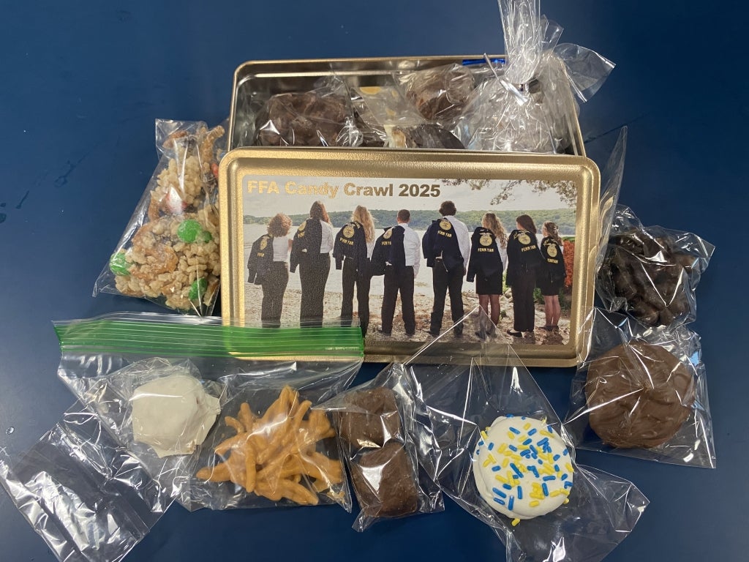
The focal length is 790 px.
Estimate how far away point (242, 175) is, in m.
0.431
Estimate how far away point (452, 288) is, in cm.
43.7
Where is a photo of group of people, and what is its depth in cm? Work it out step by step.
Location: (419, 266)
Edges: (246, 271), (570, 261)
Apparent span = sqrt((570 - 246)^2 + (271 - 261)^2) = 324 px
Real span ≈ 17.8 cm
Depth = focal length * real span / apparent span = 790 * 17.8 / 324 = 43.4 cm
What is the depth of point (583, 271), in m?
0.435
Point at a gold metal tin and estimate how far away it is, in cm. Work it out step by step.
Location: (413, 170)
Edges: (221, 197), (593, 257)
Apparent span = sqrt((593 - 221)^2 + (257 - 197)^2) = 377 px
Real span ≈ 20.6 cm
Depth = focal length * real span / apparent span = 790 * 20.6 / 377 = 43.2 cm
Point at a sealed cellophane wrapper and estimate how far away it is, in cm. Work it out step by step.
Location: (173, 226)
Edges: (156, 303), (197, 121)
Apparent span = sqrt((197 - 156)^2 + (303 - 121)^2) = 187 px
Real span ≈ 10.5 cm
Depth = focal length * real span / apparent span = 790 * 10.5 / 187 = 44.4 cm
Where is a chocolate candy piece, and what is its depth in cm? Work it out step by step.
Location: (638, 395)
Edges: (590, 413), (692, 376)
Apparent span = sqrt((692 - 590)^2 + (413 - 376)^2) = 109 px
Real span ≈ 5.8 cm
Depth = focal length * real span / apparent span = 790 * 5.8 / 109 = 42.0 cm
